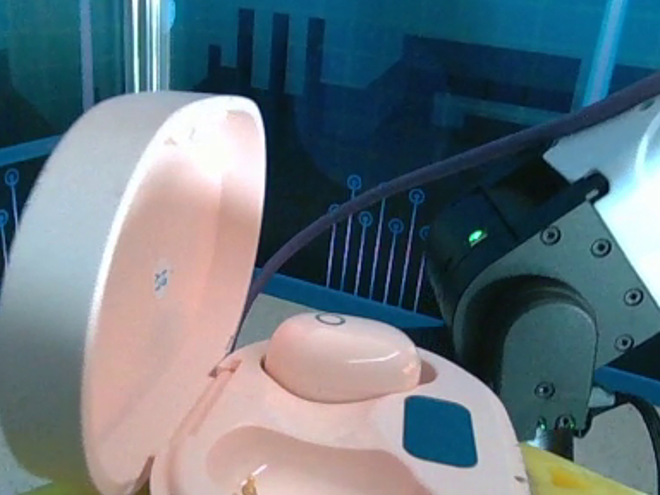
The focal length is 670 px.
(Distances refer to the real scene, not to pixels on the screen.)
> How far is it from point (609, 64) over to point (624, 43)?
2.1 centimeters
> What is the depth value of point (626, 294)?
21.9 centimeters
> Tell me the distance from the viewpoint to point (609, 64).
60.7 centimeters
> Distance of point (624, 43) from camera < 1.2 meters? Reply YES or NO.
YES
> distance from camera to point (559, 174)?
23.0 centimeters
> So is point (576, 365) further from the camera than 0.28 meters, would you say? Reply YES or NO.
NO
